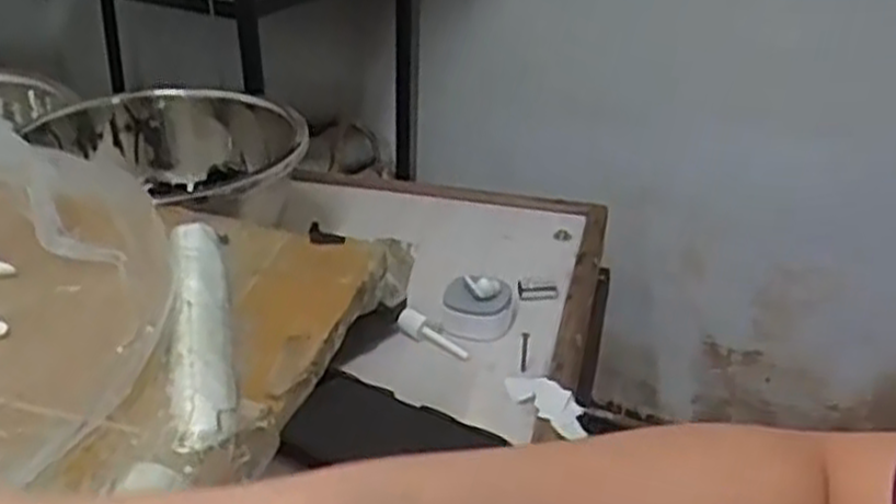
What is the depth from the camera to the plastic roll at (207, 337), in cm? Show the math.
Opposite edges: (202, 222), (200, 450)
True span parallel to the image plane ≈ 10.9 cm
Apparent span = √((202 - 200)² + (450 - 222)²) = 228 px
Focal length ≈ 880 px
Distance = focal length × true span / apparent span = 880 × 10.9 / 228 = 42.1 cm
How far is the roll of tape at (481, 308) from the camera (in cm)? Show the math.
Opposite edges: (441, 309), (514, 309)
True span parallel to the image plane ≈ 5.8 cm
Apparent span = 514 - 441 = 73 px
Distance = focal length × true span / apparent span = 880 × 5.8 / 73 = 69.9 cm
